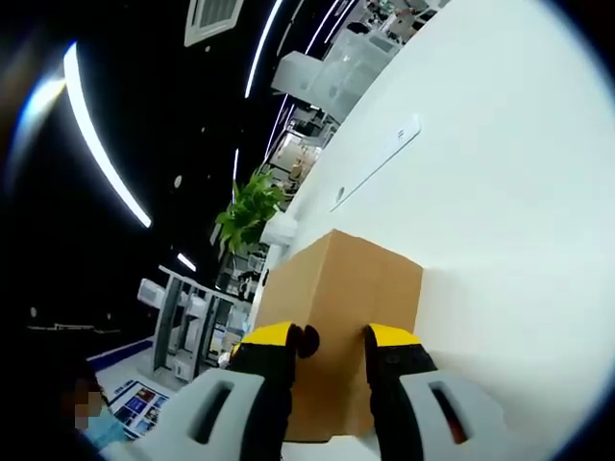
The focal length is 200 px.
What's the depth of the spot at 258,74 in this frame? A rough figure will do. 132 in
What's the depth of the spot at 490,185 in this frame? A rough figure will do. 5 in
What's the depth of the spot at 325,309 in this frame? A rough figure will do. 4 in
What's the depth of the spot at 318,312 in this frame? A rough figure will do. 4 in
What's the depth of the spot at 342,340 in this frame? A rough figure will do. 4 in
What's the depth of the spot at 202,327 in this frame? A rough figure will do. 66 in
